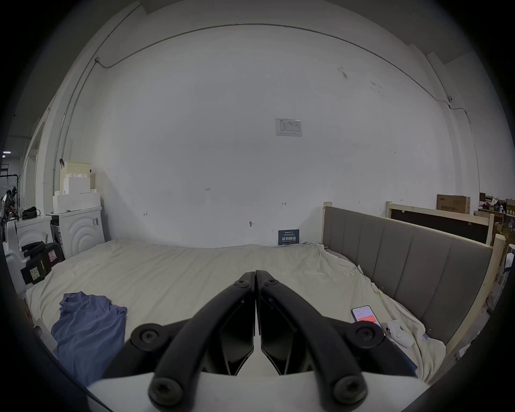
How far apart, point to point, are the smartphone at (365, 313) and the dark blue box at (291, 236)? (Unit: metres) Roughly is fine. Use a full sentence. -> The real-world distance between the smartphone at (365, 313) and the dark blue box at (291, 236) is approximately 0.88 m.
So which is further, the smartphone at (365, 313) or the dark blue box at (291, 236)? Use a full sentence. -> Between the dark blue box at (291, 236) and the smartphone at (365, 313), the one that lies farther from the camera is the dark blue box.
